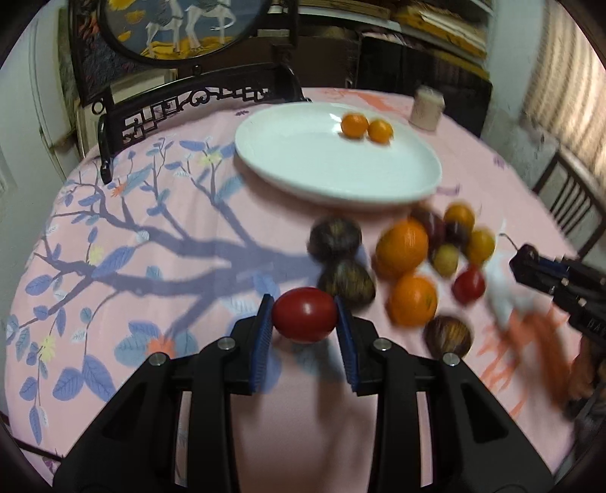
Q1. In this photo, does the surface at (133, 235) lie less than 8 cm from the point the shot was taken from? (yes/no)
A1. No

Q2. Which one is closer to the lens, the pink tree-print cloth @ (114, 265) or the carved dark chair @ (189, 85), in this image?
A2. The pink tree-print cloth

Q3. Compute the depth of the white oval plate @ (303, 170) in camera coordinates.
A3. 25.1 cm

Q4. For this photo, is the red tomato @ (305, 313) or the surface at (339, 210) closer to the camera?
A4. The red tomato @ (305, 313)

Q5. The surface at (297, 83) vs the surface at (360, 335), which is nearer the lens?
A5. The surface at (360, 335)

Q6. What's the depth to the surface at (300, 135)?
A6. 30.6 cm

